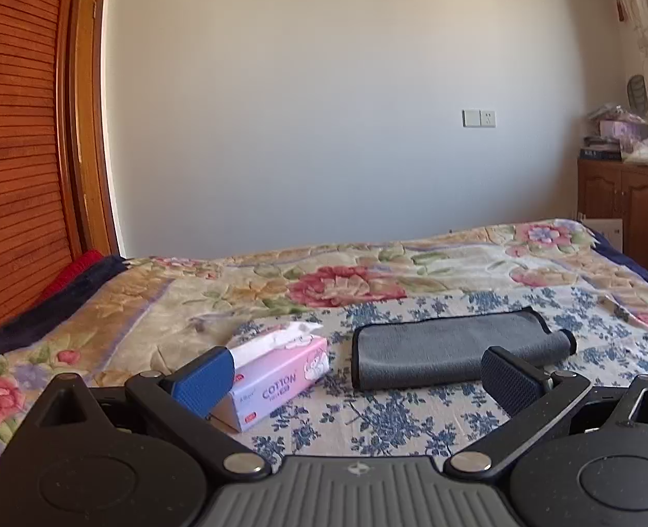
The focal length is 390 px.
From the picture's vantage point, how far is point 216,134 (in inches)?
70.14

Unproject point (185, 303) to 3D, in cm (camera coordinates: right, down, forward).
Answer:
(-31.5, 9.0, 82.8)

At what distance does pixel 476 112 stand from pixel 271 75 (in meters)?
1.022

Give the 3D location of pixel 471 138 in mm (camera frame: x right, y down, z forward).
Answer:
(719, -619, 1728)

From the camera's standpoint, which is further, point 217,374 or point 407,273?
point 407,273

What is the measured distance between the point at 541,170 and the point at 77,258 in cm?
205.8

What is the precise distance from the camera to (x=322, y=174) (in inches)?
71.79

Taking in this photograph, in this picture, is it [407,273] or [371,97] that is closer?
[407,273]

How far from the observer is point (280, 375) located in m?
0.426

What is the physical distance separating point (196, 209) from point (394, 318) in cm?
151.4

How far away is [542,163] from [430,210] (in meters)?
0.674

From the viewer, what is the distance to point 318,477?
0.189 feet

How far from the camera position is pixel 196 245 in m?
1.957

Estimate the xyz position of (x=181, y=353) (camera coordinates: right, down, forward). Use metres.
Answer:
(-0.250, 0.155, 0.626)

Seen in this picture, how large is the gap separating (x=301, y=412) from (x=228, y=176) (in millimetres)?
1607

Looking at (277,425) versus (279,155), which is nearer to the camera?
(277,425)

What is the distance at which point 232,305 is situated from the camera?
2.748 feet

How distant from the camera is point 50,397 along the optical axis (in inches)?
3.02

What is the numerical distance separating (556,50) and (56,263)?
2341 millimetres

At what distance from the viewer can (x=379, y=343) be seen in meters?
0.546

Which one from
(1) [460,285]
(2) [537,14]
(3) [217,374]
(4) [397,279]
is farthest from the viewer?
(2) [537,14]

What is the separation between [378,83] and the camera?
5.507ft

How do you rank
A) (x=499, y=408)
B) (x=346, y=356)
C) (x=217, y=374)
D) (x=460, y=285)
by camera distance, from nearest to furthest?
(x=217, y=374) → (x=499, y=408) → (x=346, y=356) → (x=460, y=285)
